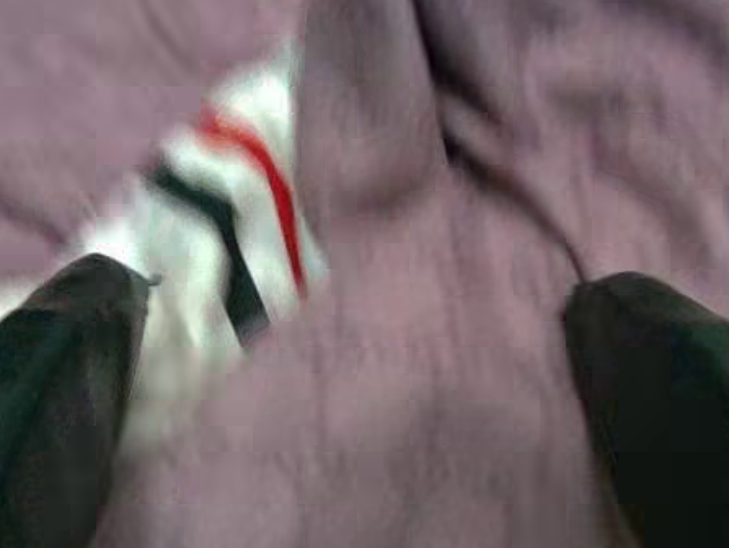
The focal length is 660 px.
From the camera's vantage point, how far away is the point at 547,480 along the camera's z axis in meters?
0.092

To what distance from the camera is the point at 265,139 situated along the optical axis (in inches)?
4.95

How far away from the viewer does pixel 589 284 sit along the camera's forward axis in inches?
3.89

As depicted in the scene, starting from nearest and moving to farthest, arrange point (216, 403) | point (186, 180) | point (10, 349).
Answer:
point (10, 349), point (216, 403), point (186, 180)

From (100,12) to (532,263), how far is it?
22.1cm

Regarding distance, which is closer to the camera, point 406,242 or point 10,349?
point 10,349

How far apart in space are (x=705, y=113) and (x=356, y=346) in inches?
2.65

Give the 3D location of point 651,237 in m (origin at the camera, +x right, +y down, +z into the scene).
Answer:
(0.044, -0.006, 0.107)

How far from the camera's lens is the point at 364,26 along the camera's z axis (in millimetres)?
102

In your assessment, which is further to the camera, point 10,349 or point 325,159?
point 325,159

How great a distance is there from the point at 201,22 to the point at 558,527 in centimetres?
23.1

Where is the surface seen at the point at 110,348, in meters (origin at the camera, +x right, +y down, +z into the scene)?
(-0.033, 0.010, 0.084)

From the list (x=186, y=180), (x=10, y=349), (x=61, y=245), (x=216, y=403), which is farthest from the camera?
(x=61, y=245)

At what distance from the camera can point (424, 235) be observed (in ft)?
0.362

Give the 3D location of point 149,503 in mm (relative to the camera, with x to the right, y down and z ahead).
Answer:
(-28, 29, 83)

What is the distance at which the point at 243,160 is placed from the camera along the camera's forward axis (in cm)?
12.5

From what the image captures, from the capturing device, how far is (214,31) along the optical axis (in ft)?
0.832

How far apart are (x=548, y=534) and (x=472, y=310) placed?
0.105 ft

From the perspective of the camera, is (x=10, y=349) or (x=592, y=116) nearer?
(x=10, y=349)

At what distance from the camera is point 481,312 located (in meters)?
0.102

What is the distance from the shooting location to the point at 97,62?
22.4cm

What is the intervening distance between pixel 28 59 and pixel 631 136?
0.199m
